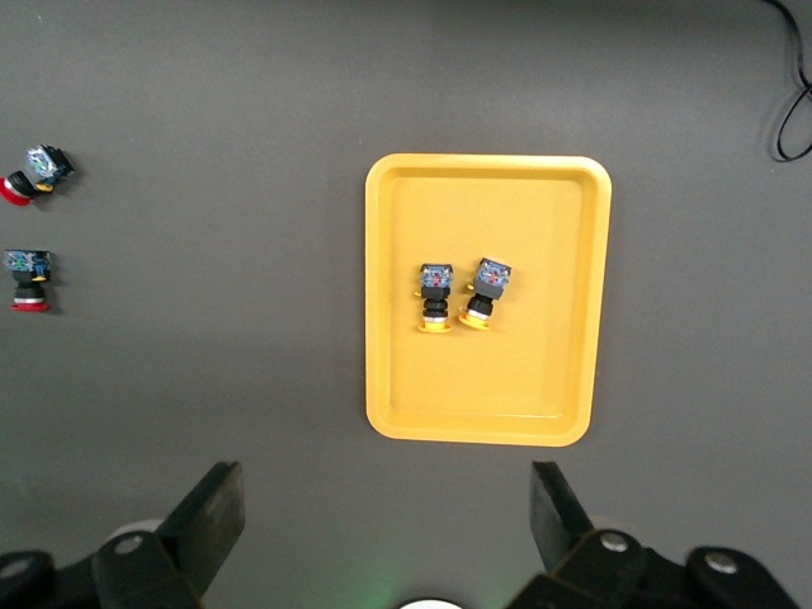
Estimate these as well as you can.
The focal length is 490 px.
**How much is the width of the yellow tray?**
0.266m

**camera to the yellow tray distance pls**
0.611m

